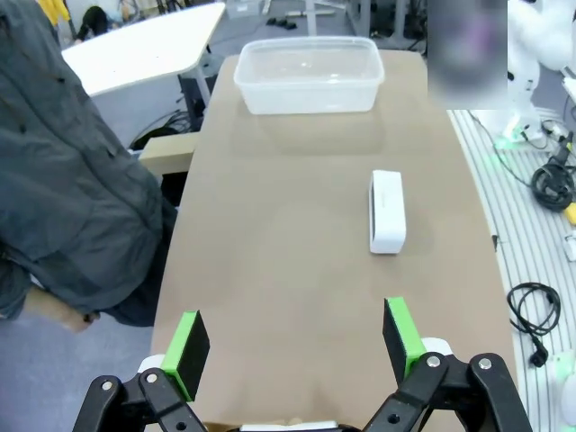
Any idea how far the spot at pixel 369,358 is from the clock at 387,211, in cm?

22.6 centimetres.

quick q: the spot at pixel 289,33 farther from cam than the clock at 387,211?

Yes.

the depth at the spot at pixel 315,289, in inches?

20.3 inches.

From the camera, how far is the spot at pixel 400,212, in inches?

19.4 inches.

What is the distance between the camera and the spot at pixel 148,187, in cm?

69.8 centimetres.

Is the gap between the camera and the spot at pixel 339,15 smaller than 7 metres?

Yes.

